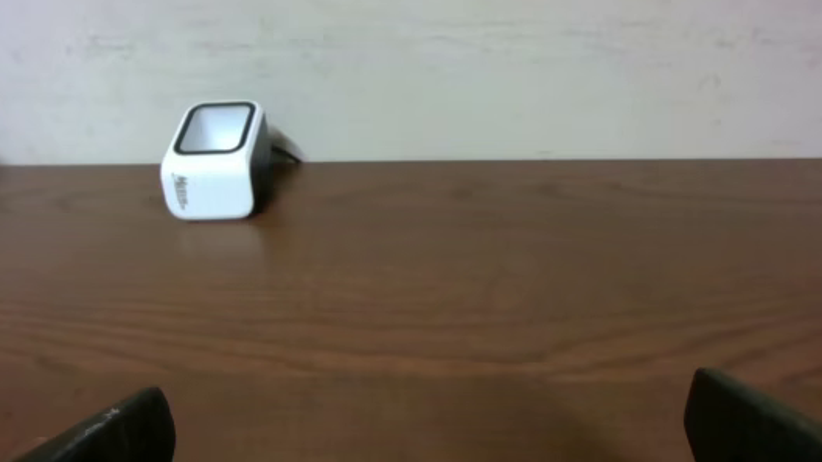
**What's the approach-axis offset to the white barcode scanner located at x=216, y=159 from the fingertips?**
39.2 cm along the approach axis.

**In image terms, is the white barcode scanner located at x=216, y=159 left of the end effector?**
Yes

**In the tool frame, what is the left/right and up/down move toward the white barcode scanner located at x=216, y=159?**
You'd move 19.3 cm left and 5.5 cm down.

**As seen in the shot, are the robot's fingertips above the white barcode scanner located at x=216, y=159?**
No.

